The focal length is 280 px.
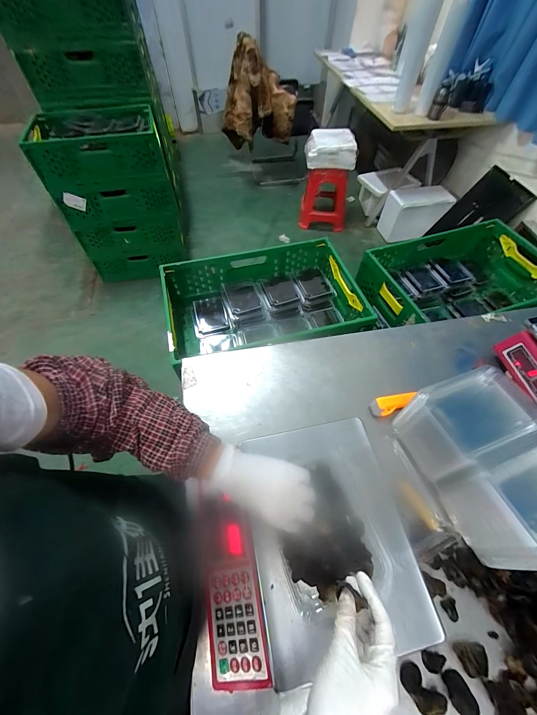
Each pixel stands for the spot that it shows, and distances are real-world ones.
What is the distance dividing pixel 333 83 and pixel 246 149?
0.75 meters

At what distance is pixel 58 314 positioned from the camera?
67.39 inches

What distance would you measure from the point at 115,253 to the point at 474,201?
238.8cm

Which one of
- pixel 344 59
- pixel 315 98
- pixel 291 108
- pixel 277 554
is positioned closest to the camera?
pixel 277 554

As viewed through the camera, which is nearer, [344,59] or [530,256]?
[530,256]

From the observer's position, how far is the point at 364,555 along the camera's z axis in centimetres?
37.0

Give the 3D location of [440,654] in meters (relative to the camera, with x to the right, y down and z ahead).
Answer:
(0.257, 0.444, 0.414)

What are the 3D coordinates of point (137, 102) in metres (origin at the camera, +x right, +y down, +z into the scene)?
(-0.595, -1.158, 1.256)

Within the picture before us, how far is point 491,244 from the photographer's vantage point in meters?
1.11

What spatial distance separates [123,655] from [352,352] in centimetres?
62.6

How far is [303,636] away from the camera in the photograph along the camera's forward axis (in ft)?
1.13

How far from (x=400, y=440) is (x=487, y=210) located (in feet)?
6.88

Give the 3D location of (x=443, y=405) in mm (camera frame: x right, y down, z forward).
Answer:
(307, 84, 486)

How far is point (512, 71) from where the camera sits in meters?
1.64

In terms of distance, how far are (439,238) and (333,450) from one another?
3.175 feet

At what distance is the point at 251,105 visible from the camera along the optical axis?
5.031ft

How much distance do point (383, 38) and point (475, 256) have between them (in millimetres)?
1896

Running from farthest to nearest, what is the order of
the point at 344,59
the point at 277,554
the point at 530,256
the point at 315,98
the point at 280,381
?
the point at 315,98 > the point at 344,59 > the point at 530,256 > the point at 280,381 > the point at 277,554

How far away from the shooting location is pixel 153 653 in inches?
10.06

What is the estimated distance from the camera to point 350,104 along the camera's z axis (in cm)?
198.2

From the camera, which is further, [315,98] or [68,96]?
[315,98]

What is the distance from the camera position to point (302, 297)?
972mm

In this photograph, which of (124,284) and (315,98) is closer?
(124,284)
